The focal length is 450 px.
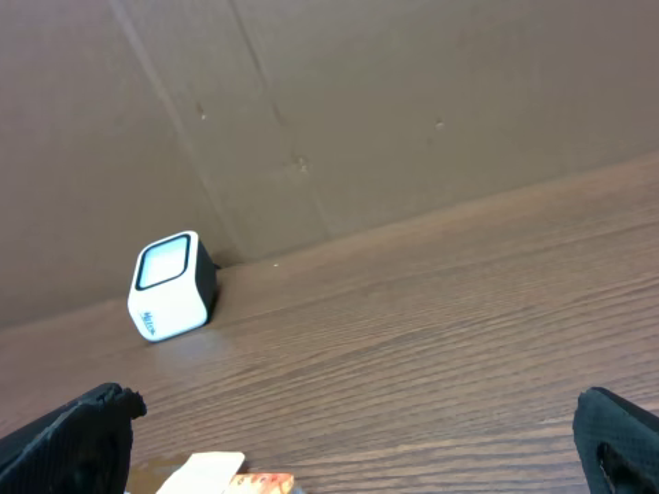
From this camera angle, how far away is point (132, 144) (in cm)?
64.2

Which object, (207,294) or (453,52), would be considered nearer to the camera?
(453,52)

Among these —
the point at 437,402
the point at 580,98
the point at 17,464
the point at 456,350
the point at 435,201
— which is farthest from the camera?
the point at 435,201

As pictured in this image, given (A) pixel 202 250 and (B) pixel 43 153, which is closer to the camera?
(A) pixel 202 250

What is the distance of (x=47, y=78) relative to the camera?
61.4 centimetres

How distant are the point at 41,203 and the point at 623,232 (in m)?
0.79

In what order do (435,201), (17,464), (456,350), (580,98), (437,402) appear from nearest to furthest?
(17,464)
(437,402)
(456,350)
(580,98)
(435,201)

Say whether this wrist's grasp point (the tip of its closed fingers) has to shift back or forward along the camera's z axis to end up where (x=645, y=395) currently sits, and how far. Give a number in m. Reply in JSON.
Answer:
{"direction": "forward", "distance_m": 0.165}

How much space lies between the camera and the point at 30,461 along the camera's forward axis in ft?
0.22

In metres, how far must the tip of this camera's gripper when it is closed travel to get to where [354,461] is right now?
0.24

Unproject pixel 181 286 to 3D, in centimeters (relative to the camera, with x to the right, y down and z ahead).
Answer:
(-17.5, 4.7, 54.7)

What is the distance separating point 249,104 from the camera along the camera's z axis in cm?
58.9

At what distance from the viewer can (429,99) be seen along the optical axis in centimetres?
55.0

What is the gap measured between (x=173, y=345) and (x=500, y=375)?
38.9 centimetres

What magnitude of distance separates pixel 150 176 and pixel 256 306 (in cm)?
26.3

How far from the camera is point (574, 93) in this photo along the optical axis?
52.0cm

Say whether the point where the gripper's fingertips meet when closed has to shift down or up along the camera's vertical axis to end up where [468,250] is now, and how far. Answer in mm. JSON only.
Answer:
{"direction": "up", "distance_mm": 30}

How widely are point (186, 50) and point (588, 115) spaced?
0.51 m

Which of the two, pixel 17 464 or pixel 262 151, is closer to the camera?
pixel 17 464

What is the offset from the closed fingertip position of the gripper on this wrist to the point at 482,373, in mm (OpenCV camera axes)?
(108, 61, 232)

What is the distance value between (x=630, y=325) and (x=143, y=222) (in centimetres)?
64.3

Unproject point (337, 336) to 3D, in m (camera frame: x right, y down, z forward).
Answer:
(0.008, 0.088, 0.440)

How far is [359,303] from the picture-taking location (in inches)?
18.76

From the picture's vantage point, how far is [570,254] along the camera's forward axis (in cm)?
41.1

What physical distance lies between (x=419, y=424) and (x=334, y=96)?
1.354ft

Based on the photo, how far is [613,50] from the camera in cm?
49.2

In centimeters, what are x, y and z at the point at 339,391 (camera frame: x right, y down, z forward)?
(0.9, 12.0, 37.0)
